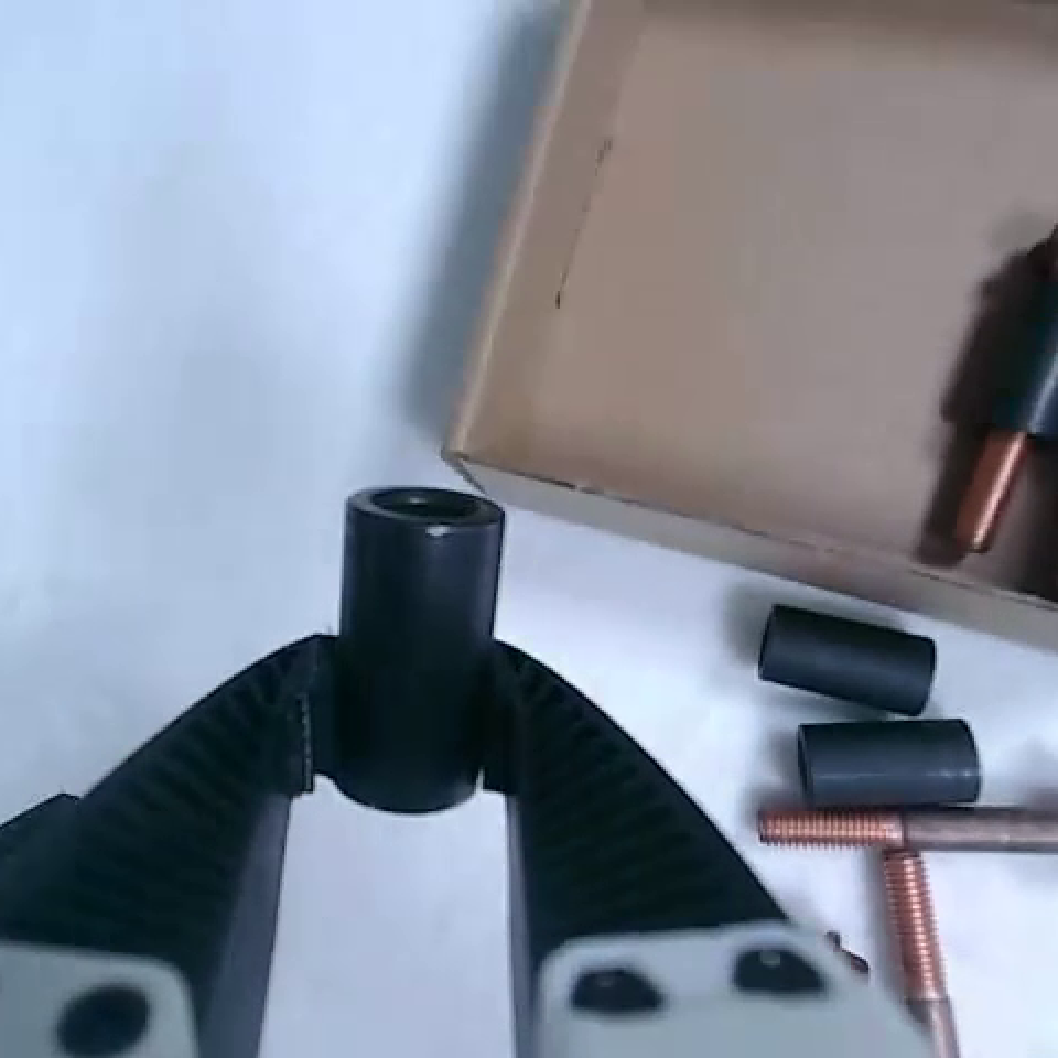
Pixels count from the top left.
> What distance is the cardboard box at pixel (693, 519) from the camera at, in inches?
7.6 in
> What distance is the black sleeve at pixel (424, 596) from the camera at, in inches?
4.7 in
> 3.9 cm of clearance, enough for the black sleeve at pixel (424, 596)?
Yep
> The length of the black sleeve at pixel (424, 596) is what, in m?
0.042 m
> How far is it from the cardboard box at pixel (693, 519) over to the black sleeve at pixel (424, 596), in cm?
9.1 cm
